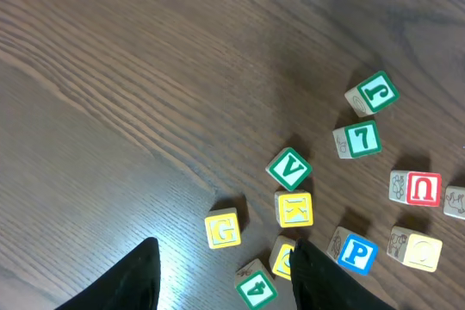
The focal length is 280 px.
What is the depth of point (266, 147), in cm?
28.9
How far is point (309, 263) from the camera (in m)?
0.076
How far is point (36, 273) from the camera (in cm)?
30.0
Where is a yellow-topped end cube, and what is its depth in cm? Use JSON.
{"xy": [222, 220], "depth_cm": 26.1}
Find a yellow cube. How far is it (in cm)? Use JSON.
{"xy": [293, 201], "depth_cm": 25.7}
